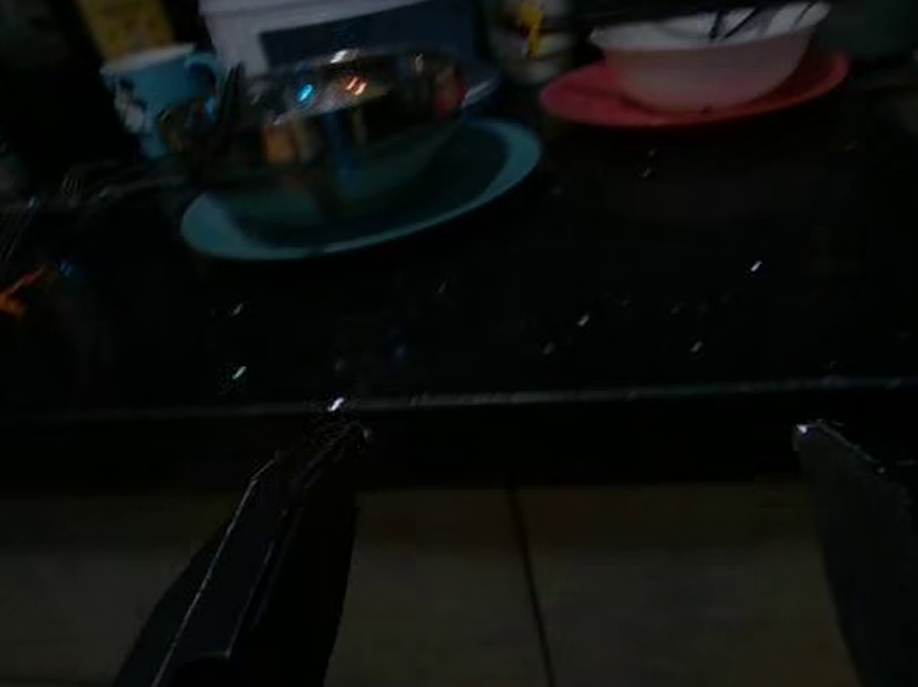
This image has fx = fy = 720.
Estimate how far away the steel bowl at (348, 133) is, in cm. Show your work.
True span ~ 14.6 cm
Edges: (201, 174), (461, 103)
Span in pixels = sqrt((461 - 201)**2 + (174 - 103)**2) = 270 px
Distance from the camera = focal length * true span / span in pixels = 720 * 14.6 / 270 = 38.9 cm
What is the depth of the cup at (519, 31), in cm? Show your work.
True span ~ 7.7 cm
Edges: (489, 37), (569, 24)
Span in pixels = sqrt((569 - 489)**2 + (37 - 24)**2) = 81 px
Distance from the camera = focal length * true span / span in pixels = 720 * 7.7 / 81 = 68.4 cm
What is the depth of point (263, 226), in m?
0.394
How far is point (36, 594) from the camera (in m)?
0.407
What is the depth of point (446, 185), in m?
0.435
